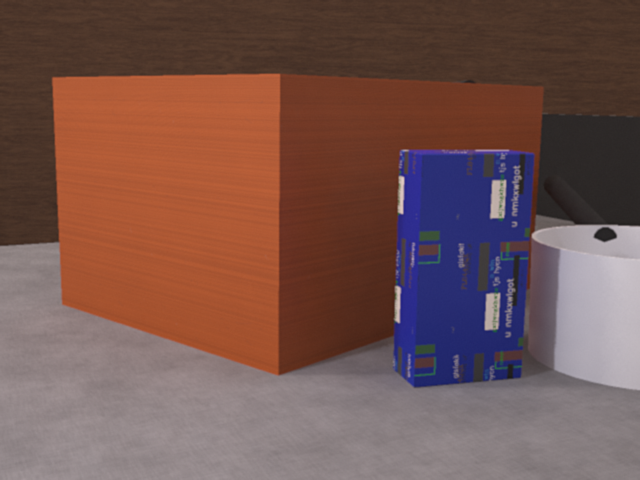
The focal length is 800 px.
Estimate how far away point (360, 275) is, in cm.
65.6
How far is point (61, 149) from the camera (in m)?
0.76
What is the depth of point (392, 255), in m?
0.69
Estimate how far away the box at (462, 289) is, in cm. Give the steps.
Real size ≈ 16.9 cm
Endpoints: (459, 383), (467, 150)
Size in pixels = √((467 - 459)² + (383 - 150)²) = 233 px
Distance = focal length × real size / size in pixels = 800 × 16.9 / 233 = 58.0 cm
